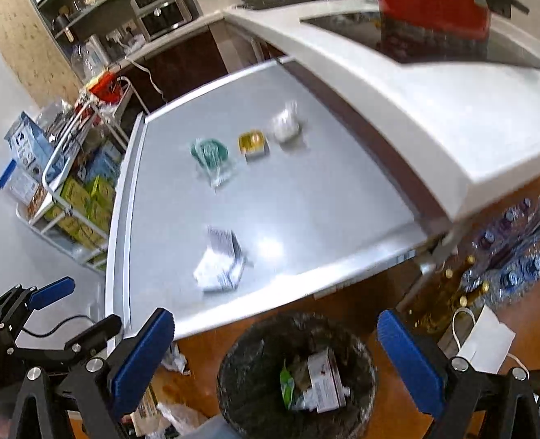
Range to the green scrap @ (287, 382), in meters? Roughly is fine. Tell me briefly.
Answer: Approximately 0.50 m.
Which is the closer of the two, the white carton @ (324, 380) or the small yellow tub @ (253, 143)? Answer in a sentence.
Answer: The nearer one is the small yellow tub.
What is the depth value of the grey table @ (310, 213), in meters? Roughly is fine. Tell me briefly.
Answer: 0.27 m, roughly.
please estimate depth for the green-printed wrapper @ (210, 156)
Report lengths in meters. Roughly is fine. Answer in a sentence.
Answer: The depth is 0.33 m.
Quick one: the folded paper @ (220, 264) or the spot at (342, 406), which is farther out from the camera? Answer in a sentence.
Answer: I'd go with the spot at (342, 406).
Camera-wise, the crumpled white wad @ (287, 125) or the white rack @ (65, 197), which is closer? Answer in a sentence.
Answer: It's the crumpled white wad.
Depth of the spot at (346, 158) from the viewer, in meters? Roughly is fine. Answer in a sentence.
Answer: The spot at (346, 158) sits about 0.30 m away.
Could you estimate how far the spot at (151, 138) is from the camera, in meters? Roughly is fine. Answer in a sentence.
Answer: The depth is 0.49 m.
